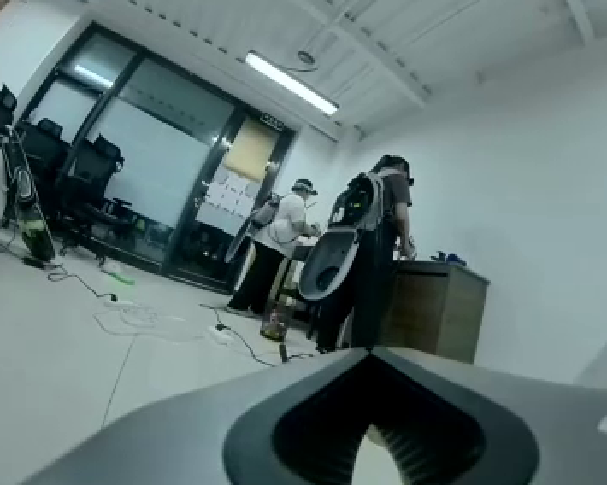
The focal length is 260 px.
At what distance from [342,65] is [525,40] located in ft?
6.352

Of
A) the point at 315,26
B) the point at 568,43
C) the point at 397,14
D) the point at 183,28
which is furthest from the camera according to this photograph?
the point at 183,28

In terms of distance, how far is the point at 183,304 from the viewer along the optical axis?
6.395ft

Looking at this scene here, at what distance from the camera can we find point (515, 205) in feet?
4.340

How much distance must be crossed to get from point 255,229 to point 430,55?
243.7cm

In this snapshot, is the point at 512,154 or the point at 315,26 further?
the point at 315,26

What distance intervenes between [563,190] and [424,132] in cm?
157.1

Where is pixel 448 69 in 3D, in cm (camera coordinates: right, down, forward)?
(141.4, -179.5, 202.9)

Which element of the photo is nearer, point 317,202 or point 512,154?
point 512,154

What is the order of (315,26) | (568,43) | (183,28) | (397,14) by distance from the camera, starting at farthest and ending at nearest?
(183,28)
(315,26)
(397,14)
(568,43)

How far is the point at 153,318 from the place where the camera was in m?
1.326

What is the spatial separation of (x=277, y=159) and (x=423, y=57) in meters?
2.300

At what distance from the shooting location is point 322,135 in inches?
144.50

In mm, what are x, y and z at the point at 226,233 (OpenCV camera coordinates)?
(-987, -115, 3337)

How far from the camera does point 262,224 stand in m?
2.375

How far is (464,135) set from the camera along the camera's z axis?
186.1 centimetres

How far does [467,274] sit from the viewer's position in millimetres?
1231

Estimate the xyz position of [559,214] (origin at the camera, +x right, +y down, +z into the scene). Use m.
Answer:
(1.479, -0.150, 1.046)

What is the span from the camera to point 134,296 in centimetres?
160.6

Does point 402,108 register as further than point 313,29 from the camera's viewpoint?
Yes

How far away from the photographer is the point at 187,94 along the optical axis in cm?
313.2

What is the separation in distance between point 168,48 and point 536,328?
15.614 ft

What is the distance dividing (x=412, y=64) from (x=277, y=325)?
2.800 meters
